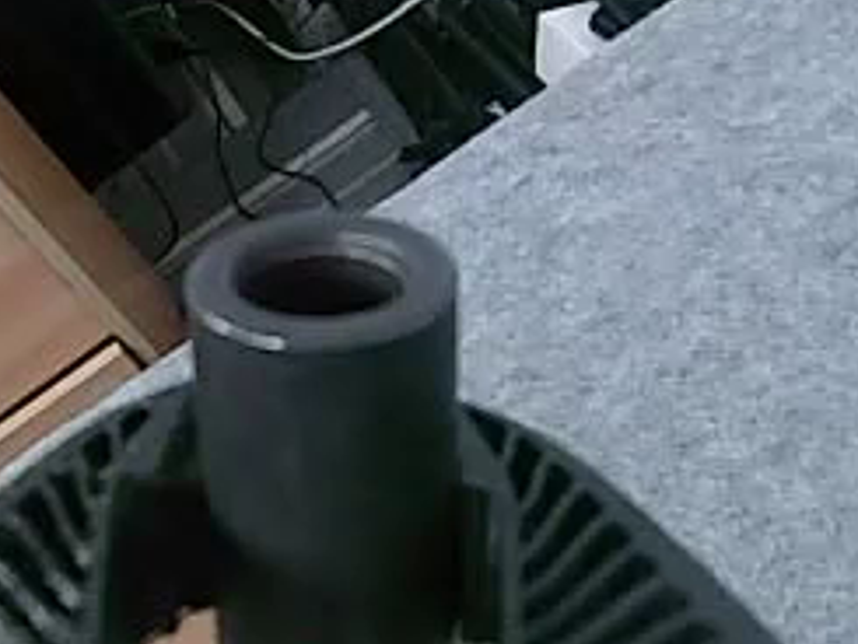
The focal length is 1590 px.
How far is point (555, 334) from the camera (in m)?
0.47
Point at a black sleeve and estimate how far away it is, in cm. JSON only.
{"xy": [327, 467], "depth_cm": 11.4}
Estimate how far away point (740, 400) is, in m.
0.42
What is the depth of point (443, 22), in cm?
148.6
